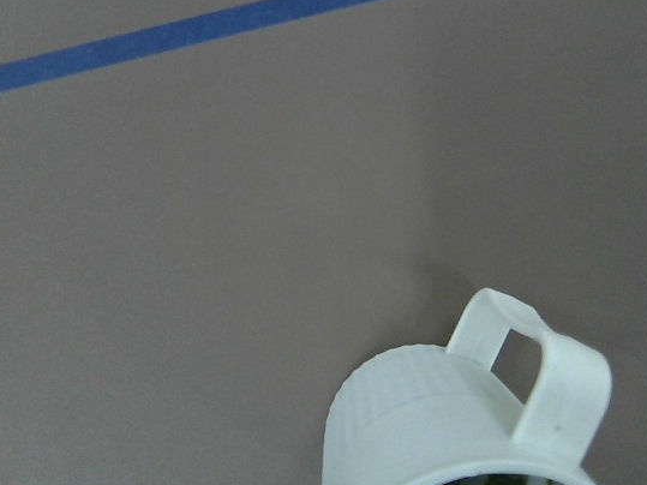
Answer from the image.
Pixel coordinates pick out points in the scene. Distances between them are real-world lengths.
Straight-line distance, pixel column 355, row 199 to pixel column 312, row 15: 0.072 m.
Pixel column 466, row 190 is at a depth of 0.217 m.
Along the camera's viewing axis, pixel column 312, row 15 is 0.209 m out.
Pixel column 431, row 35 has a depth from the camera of 0.210 m.
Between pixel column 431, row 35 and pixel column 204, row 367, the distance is 0.157 m.
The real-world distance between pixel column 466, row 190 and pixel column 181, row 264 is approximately 0.115 m.
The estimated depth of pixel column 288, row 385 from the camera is 0.227 m.
